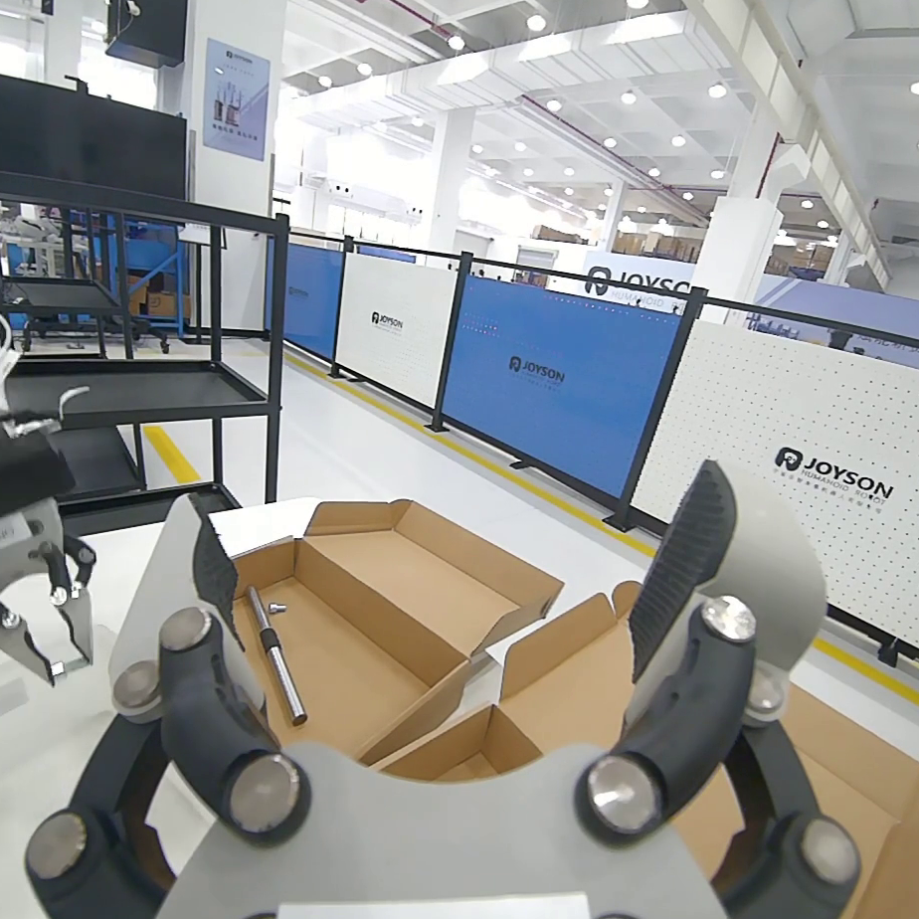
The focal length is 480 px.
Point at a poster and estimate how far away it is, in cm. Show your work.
Location: (238, 79)
Endpoints: (233, 153), (239, 49)
Size in the image = sqrt((239 - 233)^2 + (153 - 49)^2) = 104 px
Actual size ≈ 54.6 cm
Depth = focal length * actual size / size in the image = 480 * 54.6 / 104 = 252.0 cm
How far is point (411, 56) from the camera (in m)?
4.41
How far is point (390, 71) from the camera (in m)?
5.11
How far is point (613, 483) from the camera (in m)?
2.12
